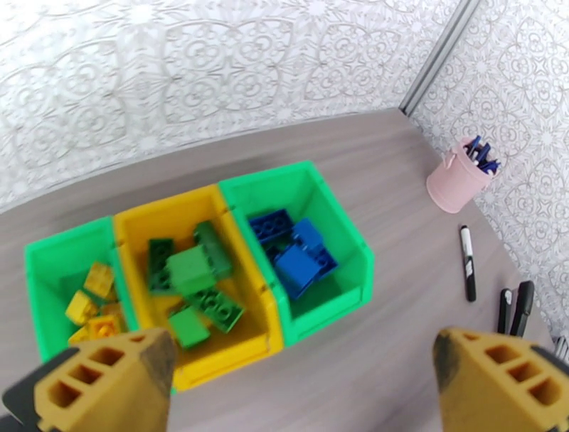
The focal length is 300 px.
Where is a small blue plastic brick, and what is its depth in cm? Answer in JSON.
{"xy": [271, 225], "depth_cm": 36.2}
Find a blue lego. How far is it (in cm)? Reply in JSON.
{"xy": [306, 236], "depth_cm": 31.5}
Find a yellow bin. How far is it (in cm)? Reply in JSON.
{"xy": [196, 366], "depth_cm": 23.0}
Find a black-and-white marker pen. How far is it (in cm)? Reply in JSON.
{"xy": [465, 233], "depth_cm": 46.9}
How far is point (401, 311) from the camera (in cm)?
36.9
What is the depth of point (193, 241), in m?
0.340
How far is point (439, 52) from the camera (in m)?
0.539
